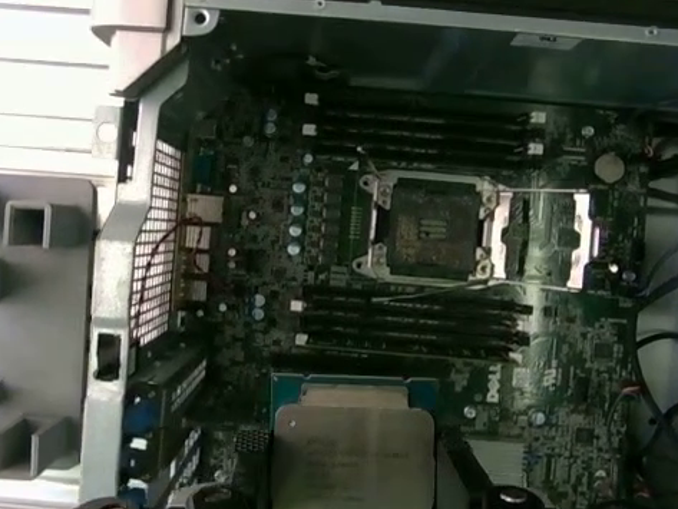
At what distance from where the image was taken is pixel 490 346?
388 mm

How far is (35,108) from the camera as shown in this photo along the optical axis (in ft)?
1.306

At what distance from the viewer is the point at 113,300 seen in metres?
0.234

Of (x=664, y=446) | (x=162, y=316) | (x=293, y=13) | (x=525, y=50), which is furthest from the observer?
(x=664, y=446)

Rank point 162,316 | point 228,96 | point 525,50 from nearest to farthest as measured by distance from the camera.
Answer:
point 525,50 < point 162,316 < point 228,96

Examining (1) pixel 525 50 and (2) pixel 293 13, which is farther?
(1) pixel 525 50

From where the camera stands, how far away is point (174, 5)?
23.1 centimetres

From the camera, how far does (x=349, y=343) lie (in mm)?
386

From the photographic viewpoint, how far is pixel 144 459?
10.93 inches

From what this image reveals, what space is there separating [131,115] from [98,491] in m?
0.161

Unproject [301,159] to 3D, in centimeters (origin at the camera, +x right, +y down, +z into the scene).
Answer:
(-2.5, -6.3, 37.8)

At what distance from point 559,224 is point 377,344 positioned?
0.140 metres

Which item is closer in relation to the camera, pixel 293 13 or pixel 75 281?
pixel 293 13

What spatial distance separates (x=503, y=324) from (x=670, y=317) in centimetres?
12.2

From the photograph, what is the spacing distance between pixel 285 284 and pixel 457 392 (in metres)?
0.137

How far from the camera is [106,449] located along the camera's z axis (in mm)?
236

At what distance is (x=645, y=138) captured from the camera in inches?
15.16

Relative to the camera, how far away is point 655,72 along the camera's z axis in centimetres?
28.7

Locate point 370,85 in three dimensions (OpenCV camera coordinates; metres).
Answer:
(0.021, -0.113, 0.376)

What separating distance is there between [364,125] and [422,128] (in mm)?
38

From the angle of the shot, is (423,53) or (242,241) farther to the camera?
(242,241)

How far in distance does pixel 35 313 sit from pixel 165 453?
0.588 ft

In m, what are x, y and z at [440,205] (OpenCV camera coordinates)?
(0.068, -0.033, 0.382)
